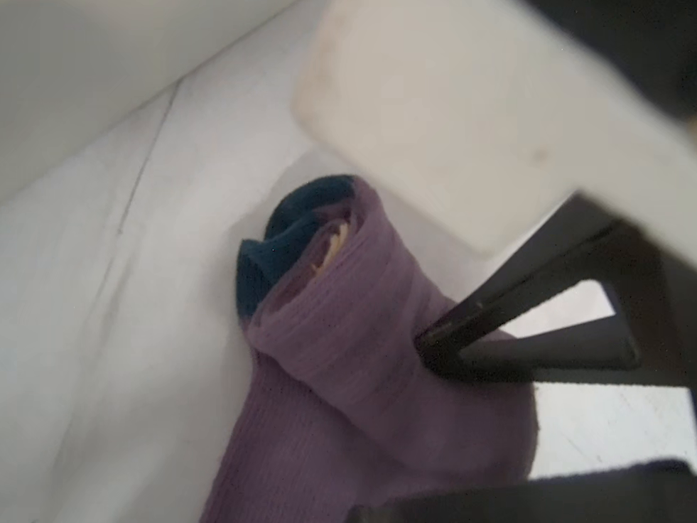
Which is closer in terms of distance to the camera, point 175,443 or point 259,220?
point 175,443

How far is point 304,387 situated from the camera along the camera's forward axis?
145 millimetres

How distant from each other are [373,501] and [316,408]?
0.03m

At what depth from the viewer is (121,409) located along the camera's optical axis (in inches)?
5.22

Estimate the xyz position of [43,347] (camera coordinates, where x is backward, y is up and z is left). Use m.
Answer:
(-0.130, -0.021, 0.079)

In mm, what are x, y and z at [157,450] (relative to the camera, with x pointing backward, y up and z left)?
(-133, -48, 52)

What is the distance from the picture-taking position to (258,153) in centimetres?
16.6

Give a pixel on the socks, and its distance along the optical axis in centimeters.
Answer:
(274, 513), 13.4 centimeters

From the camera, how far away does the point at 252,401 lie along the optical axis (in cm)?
14.2

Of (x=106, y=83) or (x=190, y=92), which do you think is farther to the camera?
(x=190, y=92)

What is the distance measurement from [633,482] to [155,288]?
12.6 cm

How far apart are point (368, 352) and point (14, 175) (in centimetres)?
10.1

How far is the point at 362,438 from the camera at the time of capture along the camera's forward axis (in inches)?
5.73

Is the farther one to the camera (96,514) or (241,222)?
(241,222)

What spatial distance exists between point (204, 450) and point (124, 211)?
0.227ft

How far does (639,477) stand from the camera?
71 mm

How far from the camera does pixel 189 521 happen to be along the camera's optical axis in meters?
0.13

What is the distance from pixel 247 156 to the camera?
6.46 inches
